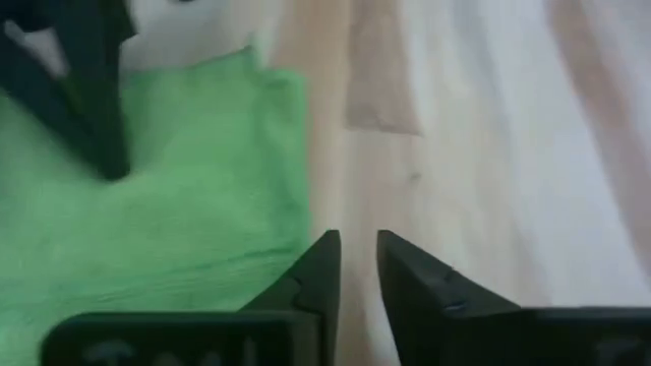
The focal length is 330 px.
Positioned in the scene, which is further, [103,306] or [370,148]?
[370,148]

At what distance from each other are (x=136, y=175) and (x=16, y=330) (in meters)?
0.068

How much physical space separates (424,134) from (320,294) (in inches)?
4.90

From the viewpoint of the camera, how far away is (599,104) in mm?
186

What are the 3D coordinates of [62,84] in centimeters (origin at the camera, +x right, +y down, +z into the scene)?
(-10.2, -3.9, 12.6)

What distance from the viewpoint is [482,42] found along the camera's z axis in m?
0.206

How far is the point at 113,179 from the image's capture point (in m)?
0.144

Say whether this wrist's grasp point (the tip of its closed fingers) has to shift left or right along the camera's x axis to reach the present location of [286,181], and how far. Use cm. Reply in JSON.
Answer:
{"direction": "left", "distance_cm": 2.9}

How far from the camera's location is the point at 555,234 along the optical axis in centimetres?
14.6

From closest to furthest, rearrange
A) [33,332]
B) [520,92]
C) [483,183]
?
[33,332]
[483,183]
[520,92]

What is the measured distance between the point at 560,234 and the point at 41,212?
8.76 inches

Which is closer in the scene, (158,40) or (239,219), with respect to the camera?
(239,219)

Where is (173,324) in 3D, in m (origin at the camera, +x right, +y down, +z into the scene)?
(-0.016, 0.015, 0.035)

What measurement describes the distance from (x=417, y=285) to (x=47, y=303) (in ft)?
0.435

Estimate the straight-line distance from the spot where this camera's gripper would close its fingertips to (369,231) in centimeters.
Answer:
3.3

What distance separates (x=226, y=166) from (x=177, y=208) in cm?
2.8

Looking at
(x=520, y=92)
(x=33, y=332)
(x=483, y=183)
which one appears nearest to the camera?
(x=33, y=332)

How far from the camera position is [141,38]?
189mm

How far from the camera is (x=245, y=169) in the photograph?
0.152 m

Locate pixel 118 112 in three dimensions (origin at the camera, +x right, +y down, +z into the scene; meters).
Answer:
(-0.087, -0.030, 0.137)

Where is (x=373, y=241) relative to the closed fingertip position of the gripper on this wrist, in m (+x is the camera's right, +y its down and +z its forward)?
(0.009, 0.005, 0.030)

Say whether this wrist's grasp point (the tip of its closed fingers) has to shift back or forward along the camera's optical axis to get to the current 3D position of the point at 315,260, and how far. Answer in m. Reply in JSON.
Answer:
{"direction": "back", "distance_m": 0.030}

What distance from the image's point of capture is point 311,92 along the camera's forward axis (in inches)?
6.96

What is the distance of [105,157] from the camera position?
0.447 ft

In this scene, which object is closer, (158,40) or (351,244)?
(351,244)

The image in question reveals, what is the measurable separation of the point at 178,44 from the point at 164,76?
2.6 cm

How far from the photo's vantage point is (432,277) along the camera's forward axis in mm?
72
